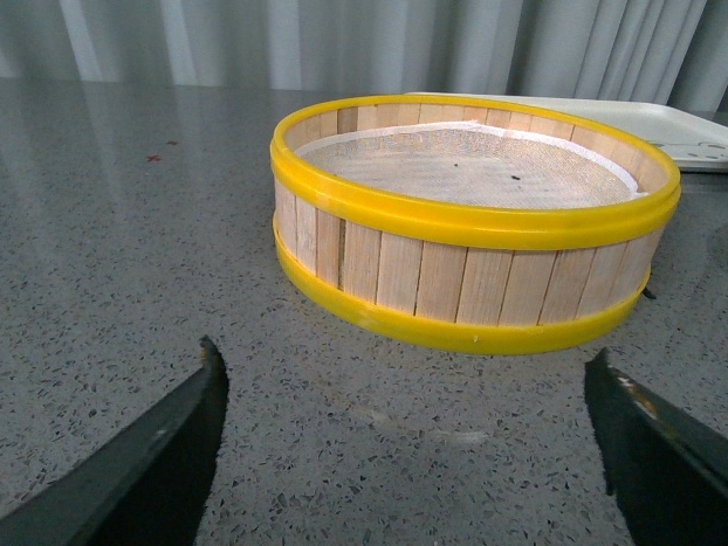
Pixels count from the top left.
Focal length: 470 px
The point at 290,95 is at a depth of 0.676m.
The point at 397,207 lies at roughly 0.179m from the camera.
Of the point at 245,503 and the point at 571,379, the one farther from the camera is the point at 571,379.
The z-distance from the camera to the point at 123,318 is 0.212m.
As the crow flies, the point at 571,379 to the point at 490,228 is 0.076m.
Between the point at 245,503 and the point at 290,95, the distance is 0.631m.
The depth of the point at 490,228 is 0.173m.
